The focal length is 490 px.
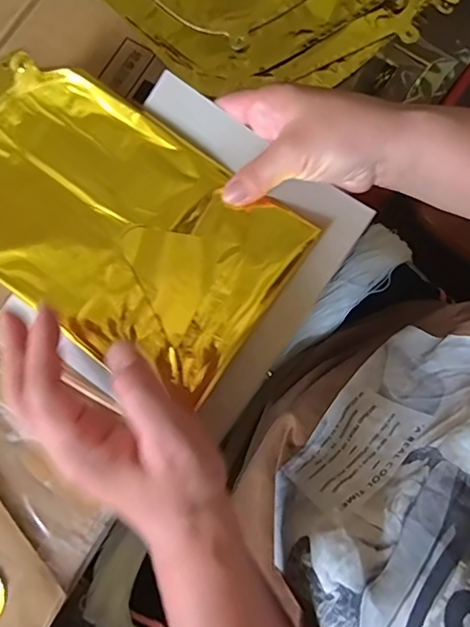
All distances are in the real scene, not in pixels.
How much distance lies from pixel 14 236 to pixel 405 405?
0.28 meters

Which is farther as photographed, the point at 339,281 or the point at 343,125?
the point at 339,281

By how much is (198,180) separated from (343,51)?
17.2 centimetres

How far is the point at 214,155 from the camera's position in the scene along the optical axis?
0.32 meters

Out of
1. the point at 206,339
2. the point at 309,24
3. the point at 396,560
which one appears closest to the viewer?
the point at 396,560

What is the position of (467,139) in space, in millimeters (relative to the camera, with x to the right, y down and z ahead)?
(135, -102, 272)

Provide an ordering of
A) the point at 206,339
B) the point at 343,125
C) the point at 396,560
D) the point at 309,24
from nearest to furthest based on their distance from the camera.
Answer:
1. the point at 396,560
2. the point at 343,125
3. the point at 206,339
4. the point at 309,24

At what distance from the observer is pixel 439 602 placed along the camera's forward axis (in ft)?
0.64

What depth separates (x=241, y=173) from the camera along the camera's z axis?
29.9cm

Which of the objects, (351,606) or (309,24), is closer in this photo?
(351,606)

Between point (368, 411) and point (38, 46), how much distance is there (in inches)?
14.34

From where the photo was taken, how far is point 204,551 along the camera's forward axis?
0.25 m

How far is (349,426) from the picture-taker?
1.182ft

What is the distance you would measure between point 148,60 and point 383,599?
14.35 inches

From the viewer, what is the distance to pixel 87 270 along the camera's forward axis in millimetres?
315

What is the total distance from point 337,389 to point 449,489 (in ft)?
0.56

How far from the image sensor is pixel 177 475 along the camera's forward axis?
0.771 feet

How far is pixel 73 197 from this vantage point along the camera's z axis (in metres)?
0.32

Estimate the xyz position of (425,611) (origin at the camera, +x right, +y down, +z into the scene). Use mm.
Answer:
(73, 112, 198)

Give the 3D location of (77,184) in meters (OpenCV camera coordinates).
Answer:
(-0.103, -0.087, 0.319)

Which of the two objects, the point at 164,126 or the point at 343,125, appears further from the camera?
the point at 164,126

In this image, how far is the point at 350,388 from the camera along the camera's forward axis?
1.264 ft

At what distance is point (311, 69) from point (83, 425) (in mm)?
299
